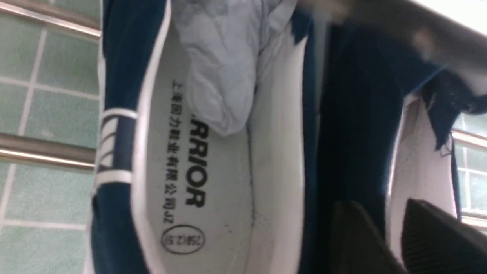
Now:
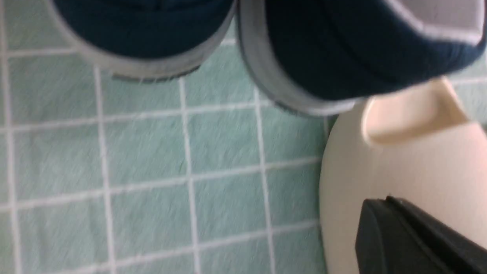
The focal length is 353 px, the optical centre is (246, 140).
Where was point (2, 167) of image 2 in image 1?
out of view
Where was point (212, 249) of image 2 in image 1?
out of view
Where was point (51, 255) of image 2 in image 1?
out of view
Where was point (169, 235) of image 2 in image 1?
out of view
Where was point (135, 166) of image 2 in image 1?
out of view
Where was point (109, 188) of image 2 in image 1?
out of view
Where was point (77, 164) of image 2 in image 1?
out of view
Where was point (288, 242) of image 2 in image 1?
out of view
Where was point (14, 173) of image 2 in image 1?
out of view
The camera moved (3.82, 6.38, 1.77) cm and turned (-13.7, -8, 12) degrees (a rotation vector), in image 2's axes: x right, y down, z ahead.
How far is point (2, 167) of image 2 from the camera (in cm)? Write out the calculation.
Same point in image 1: out of view, so can't triangulate
Depth by eye ≈ 19.4 cm
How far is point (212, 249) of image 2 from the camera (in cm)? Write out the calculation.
Same point in image 1: out of view, so can't triangulate
Depth by eye ≈ 22.1 cm
